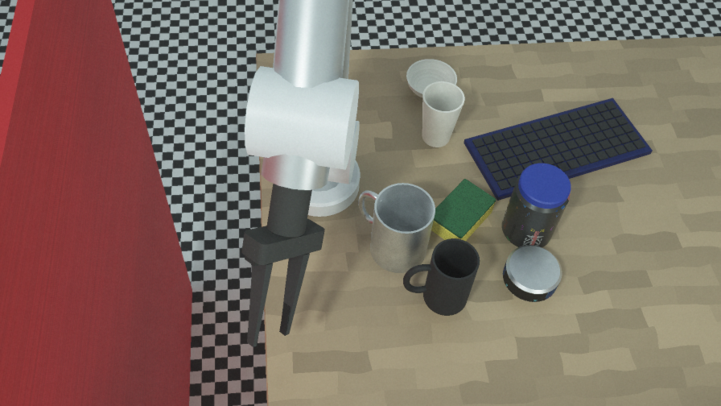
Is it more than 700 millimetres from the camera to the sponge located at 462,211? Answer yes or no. yes
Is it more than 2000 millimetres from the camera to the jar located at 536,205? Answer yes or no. no
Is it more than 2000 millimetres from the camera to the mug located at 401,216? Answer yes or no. no
